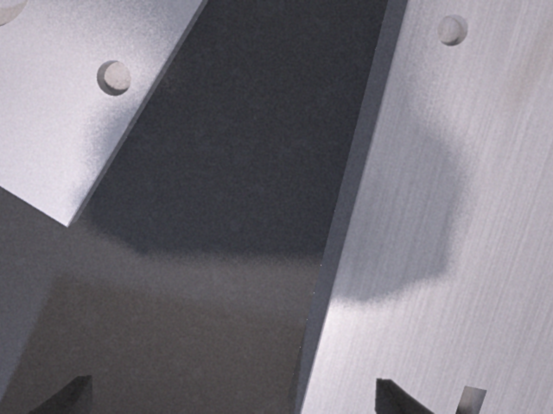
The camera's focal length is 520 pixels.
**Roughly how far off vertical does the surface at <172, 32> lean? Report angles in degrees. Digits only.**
90

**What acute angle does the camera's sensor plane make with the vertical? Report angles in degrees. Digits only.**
77

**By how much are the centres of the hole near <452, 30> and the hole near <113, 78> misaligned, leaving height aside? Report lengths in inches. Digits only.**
4

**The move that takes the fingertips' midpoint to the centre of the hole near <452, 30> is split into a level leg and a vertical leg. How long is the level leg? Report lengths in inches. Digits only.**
4

